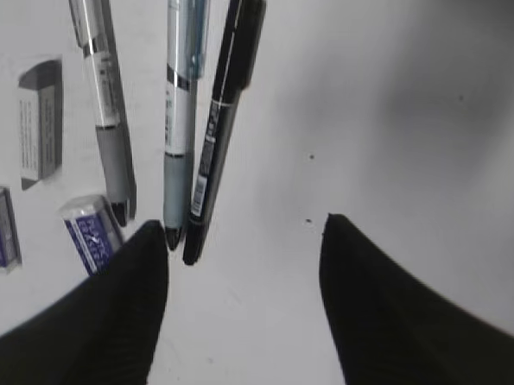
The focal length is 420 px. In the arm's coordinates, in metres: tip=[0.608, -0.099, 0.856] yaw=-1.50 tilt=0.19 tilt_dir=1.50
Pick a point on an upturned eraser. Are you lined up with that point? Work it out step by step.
Upturned eraser: at (42, 122)
Spot straight below the gripper: (275, 148)
Offset right in the picture ≈ -0.105 m
Offset up in the picture ≈ 0.011 m
Picture right, in the arm's axes = (cos(yaw), sin(yaw)) = (cos(-1.50), sin(-1.50)) = (0.071, -0.997)
Picture up, in the arm's axes = (-sin(yaw), cos(yaw)) = (0.997, 0.071)
Move = offset right × picture right + offset up × picture up = -0.105 × (0.071, -0.997) + 0.011 × (0.997, 0.071) = (0.004, 0.105) m
Target = tip + move = (0.608, -0.099) + (0.004, 0.105) = (0.612, 0.006) m
Distance to move = √(0.004² + 0.105²) = 0.105 m
Lined up (within 0.02 m)? 0.105 ≥ 0.02, so no
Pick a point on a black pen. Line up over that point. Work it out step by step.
Black pen: at (225, 110)
Spot straight below the gripper: (275, 148)
Offset right in the picture ≈ -0.022 m
Offset up in the picture ≈ 0.020 m
Picture right, in the arm's axes = (cos(yaw), sin(yaw)) = (cos(-1.50), sin(-1.50)) = (0.071, -0.997)
Picture up, in the arm's axes = (-sin(yaw), cos(yaw)) = (0.997, 0.071)
Move = offset right × picture right + offset up × picture up = -0.022 × (0.071, -0.997) + 0.020 × (0.997, 0.071) = (0.018, 0.023) m
Target = tip + move = (0.608, -0.099) + (0.018, 0.023) = (0.626, -0.076) m
Distance to move = √(0.018² + 0.023²) = 0.029 m
Lined up already (within 0.02 m)? 0.029 ≥ 0.02, so no
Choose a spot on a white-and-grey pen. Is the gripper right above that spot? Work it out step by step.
White-and-grey pen: at (104, 91)
Spot straight below the gripper: (275, 148)
Offset right in the picture ≈ -0.075 m
Offset up in the picture ≈ 0.025 m
Picture right, in the arm's axes = (cos(yaw), sin(yaw)) = (cos(-1.50), sin(-1.50)) = (0.071, -0.997)
Picture up, in the arm's axes = (-sin(yaw), cos(yaw)) = (0.997, 0.071)
Move = offset right × picture right + offset up × picture up = -0.075 × (0.071, -0.997) + 0.025 × (0.997, 0.071) = (0.020, 0.077) m
Target = tip + move = (0.608, -0.099) + (0.020, 0.077) = (0.628, -0.022) m
Distance to move = √(0.020² + 0.077²) = 0.080 m
Lined up (within 0.02 m)? 0.080 ≥ 0.02, so no
